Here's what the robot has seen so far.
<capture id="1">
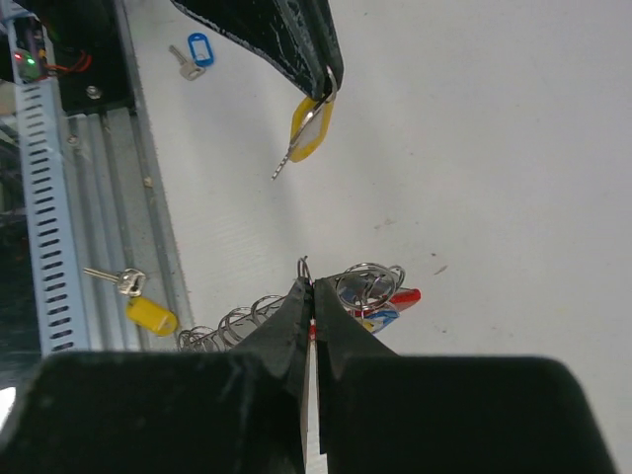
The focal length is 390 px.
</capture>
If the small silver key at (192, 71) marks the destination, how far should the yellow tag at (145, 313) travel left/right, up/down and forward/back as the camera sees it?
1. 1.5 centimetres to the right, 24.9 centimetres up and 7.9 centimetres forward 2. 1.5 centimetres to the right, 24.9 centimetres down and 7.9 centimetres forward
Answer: 1. 1.5 centimetres to the right, 24.9 centimetres up and 7.9 centimetres forward
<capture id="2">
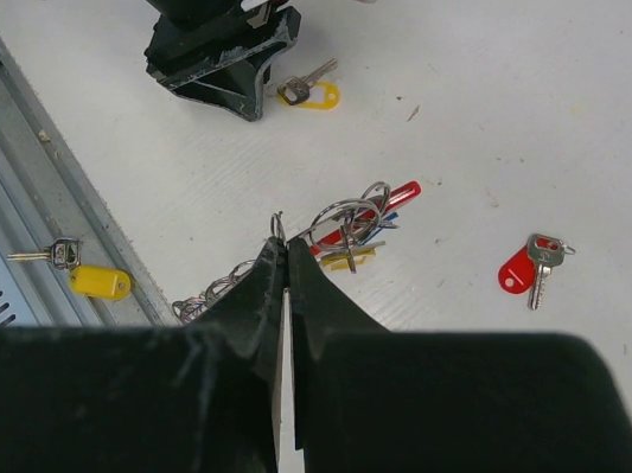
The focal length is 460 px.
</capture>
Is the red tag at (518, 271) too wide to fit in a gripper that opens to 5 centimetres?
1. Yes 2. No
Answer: 2. No
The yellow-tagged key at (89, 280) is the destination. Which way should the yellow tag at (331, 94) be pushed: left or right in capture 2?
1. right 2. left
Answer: 2. left
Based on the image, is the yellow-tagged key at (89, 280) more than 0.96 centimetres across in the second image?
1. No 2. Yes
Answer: 2. Yes
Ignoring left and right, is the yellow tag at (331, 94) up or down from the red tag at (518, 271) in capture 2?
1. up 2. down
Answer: 1. up
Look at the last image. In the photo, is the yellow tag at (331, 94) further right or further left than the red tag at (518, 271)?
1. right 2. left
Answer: 2. left
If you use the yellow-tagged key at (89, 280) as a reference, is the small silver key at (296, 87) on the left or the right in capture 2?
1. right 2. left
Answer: 1. right
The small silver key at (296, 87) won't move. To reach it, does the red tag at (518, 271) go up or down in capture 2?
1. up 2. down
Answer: 1. up
